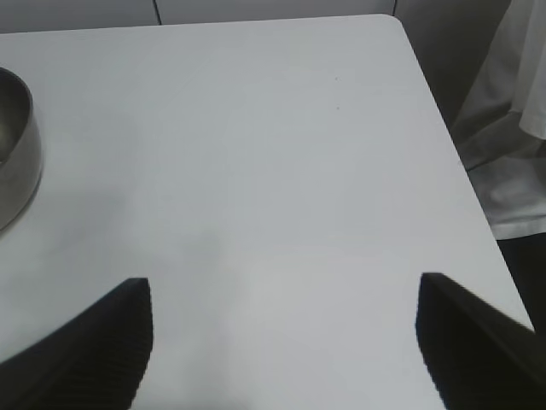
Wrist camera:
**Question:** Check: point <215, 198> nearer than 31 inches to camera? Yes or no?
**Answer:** Yes

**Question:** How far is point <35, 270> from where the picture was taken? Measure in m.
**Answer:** About 0.366 metres

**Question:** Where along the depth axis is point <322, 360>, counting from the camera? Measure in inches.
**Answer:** About 12.9 inches

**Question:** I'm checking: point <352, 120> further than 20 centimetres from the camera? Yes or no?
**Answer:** Yes

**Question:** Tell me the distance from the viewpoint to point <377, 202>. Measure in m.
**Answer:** About 0.429 metres

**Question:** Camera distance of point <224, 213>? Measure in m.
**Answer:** About 0.414 metres

